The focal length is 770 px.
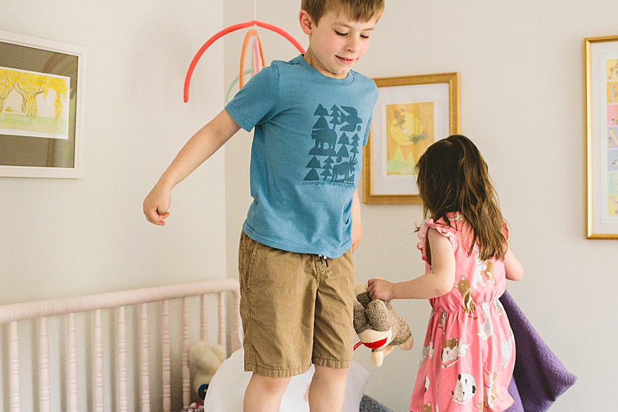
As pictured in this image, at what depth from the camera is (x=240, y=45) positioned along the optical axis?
2.84 meters

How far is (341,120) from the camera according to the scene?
5.52 ft

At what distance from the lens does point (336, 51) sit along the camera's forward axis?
1626 millimetres

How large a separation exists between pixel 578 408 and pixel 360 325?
87 cm

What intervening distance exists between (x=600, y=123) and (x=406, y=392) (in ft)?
3.48

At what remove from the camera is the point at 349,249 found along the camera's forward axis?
5.91 ft

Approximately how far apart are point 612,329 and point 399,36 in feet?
3.77

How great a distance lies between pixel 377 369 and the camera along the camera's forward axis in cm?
261

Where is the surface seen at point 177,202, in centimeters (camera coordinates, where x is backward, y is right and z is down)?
(-265, -45, -1)

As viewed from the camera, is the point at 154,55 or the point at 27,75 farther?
the point at 154,55

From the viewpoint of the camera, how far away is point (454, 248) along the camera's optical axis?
1.87 metres

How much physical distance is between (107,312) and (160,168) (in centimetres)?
52

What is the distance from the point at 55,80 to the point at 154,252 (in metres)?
0.66

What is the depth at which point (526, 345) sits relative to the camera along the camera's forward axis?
210cm

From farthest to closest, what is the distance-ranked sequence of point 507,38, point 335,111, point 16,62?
1. point 507,38
2. point 16,62
3. point 335,111

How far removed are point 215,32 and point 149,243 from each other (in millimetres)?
856

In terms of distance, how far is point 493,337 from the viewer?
192cm

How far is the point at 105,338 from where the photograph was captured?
7.52ft

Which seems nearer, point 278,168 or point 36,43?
point 278,168

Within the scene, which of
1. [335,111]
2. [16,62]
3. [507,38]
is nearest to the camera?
[335,111]

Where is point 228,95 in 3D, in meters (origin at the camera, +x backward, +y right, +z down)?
(-2.72, -0.28, -0.39)

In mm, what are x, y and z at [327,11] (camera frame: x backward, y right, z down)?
(-1593, 39, -402)

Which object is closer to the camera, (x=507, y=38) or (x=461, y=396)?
(x=461, y=396)
